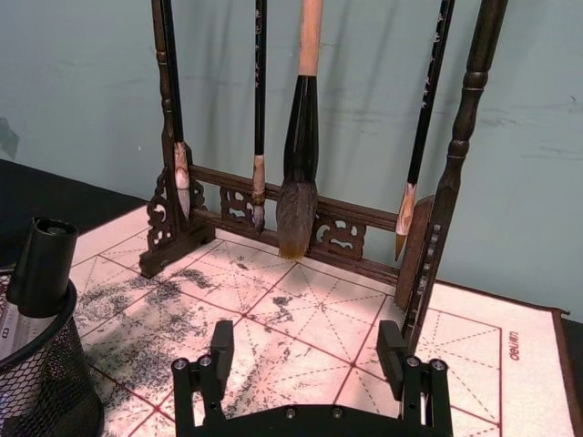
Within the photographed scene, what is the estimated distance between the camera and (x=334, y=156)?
0.380m

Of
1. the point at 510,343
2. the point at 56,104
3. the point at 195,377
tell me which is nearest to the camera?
the point at 195,377

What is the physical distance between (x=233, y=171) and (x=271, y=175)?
0.174 feet

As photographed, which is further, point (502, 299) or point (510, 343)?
point (502, 299)

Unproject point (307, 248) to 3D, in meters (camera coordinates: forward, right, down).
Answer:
(0.305, 0.015, 0.025)

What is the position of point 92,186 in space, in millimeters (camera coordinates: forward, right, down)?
(575, -317, -52)

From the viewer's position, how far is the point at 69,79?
52.8cm

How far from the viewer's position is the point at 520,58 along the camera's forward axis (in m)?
0.282

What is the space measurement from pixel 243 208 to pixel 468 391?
0.752 feet

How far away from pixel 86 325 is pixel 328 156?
0.276m

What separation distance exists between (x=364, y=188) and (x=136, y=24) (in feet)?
1.141

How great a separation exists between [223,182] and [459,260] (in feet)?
0.807

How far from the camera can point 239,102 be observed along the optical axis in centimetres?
41.4

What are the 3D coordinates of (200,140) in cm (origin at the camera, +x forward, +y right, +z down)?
(45.7, -11.3, -10.0)

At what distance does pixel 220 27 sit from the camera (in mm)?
390

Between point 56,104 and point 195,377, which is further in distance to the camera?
point 56,104

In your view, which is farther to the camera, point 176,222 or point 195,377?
point 176,222

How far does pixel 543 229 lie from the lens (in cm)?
31.7

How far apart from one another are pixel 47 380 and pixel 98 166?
0.466 metres

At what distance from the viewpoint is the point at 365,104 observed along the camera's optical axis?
1.139 feet

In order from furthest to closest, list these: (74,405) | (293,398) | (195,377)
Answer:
(293,398), (74,405), (195,377)

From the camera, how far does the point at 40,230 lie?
0.580 feet

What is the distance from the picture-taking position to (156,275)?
0.365 meters
